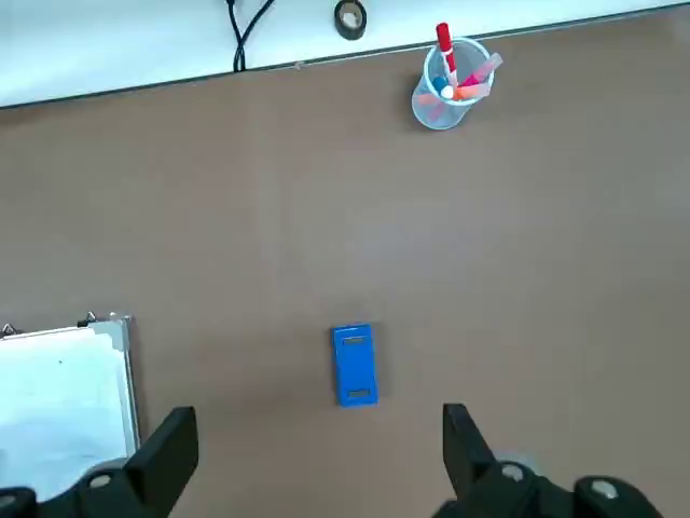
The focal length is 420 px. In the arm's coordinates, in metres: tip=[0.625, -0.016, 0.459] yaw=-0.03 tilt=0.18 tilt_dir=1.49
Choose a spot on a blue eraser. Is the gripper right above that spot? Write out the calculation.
Blue eraser: at (353, 340)
Going straight down, the gripper lands at: (338, 317)
Offset right in the image ≈ 0.019 m
Offset up in the image ≈ -0.028 m
Image right, in the arm's axes = (cos(yaw), sin(yaw)) = (cos(-0.03), sin(-0.03)) = (1.000, -0.030)
Image up, in the arm's axes = (-sin(yaw), cos(yaw)) = (0.030, 1.000)
Move = offset right × image right + offset up × image up = 0.019 × (1.000, -0.030) + (-0.028) × (0.030, 1.000) = (0.018, -0.029) m
Target = tip + move = (0.625, -0.016) + (0.018, -0.029) = (0.643, -0.045) m
Length of the move = √(0.018² + (-0.029)²) = 0.034 m
Lined up (within 0.02 m)? 0.034 ≥ 0.02, so no
